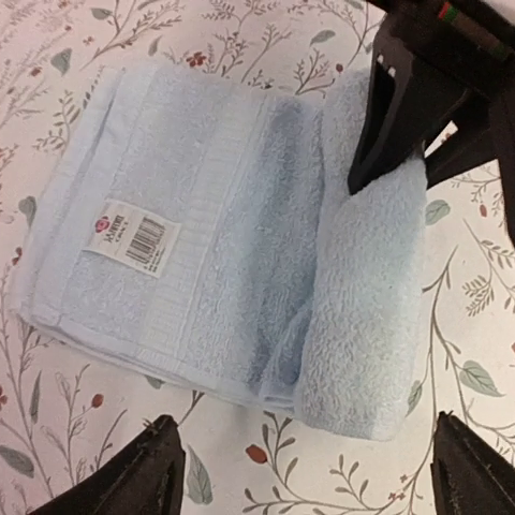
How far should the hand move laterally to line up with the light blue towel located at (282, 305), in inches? 0.5 inches left
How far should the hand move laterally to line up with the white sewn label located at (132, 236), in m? 0.094 meters left
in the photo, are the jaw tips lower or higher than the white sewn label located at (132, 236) Lower
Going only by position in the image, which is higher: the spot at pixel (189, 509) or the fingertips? The fingertips
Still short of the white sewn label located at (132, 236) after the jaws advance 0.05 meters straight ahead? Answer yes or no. Yes
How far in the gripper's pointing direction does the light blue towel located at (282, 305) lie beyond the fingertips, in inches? 3.4 inches
